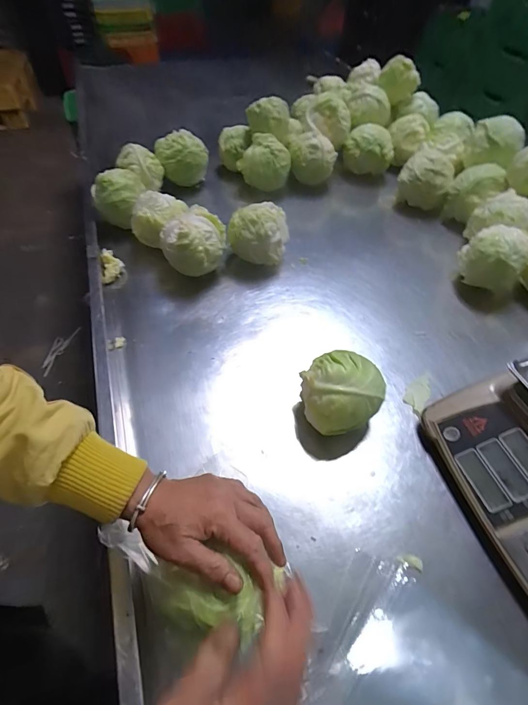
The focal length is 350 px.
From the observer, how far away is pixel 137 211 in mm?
625

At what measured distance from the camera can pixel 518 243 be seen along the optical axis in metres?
0.569

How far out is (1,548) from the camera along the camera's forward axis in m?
1.023

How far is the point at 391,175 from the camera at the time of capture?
90.4cm

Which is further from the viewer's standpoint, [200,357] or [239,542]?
[200,357]

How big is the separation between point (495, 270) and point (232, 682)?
2.177ft

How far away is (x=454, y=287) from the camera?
67.6 centimetres

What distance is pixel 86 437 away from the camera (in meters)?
0.300

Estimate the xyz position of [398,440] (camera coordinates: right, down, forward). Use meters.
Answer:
(0.191, 0.125, 0.494)

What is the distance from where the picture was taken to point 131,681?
0.310 m

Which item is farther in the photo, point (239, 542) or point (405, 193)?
point (405, 193)

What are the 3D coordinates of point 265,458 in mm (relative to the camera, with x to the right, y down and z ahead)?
(2, 144, 472)

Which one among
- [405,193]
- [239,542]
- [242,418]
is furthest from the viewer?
[405,193]

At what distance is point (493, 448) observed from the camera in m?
0.430

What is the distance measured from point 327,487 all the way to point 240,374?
0.209m

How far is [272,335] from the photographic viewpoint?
0.592m

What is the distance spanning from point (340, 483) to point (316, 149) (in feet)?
2.314

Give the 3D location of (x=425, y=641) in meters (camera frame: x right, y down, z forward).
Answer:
(0.161, 0.289, 0.349)

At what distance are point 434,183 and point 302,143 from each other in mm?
305

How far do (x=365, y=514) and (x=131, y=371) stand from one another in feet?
1.277

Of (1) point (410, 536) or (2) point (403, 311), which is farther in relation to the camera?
(2) point (403, 311)

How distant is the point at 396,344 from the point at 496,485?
24.7 centimetres

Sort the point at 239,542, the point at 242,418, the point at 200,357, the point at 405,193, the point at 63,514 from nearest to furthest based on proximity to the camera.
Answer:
the point at 239,542 < the point at 242,418 < the point at 200,357 < the point at 405,193 < the point at 63,514
